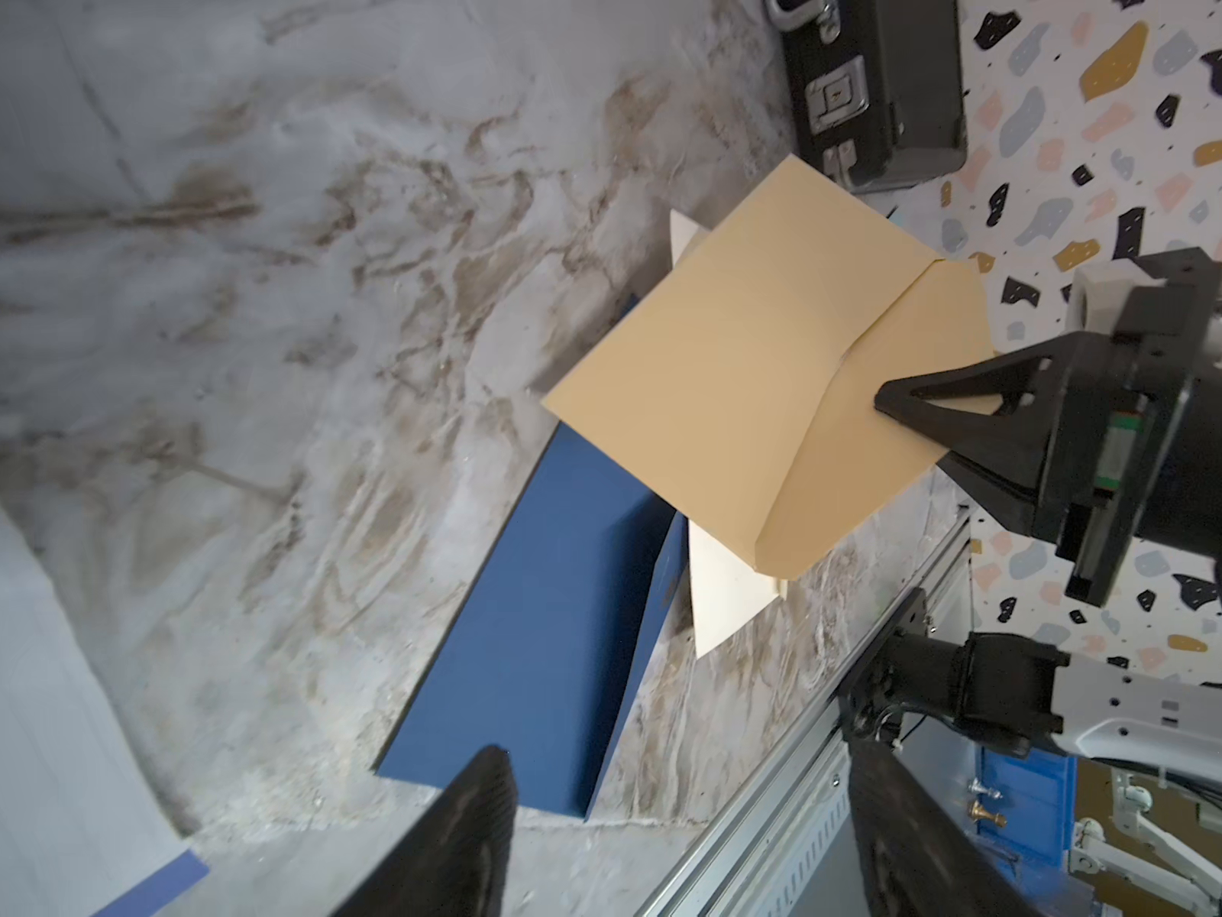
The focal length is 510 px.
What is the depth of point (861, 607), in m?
0.470
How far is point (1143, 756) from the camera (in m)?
0.355
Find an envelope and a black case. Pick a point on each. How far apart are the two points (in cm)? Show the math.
Envelope: at (721, 393), depth ≈ 22.7 cm
Black case: at (894, 144), depth ≈ 33.6 cm
Gap across the image ≈ 20.8 cm
Depth gap = 33.6 - 22.7 = 10.9 cm
Straight-line distance = √(gap across the image² + depth gap²) = √(20.8² + 10.9²) = 23.5 cm
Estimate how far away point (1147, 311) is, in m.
0.163
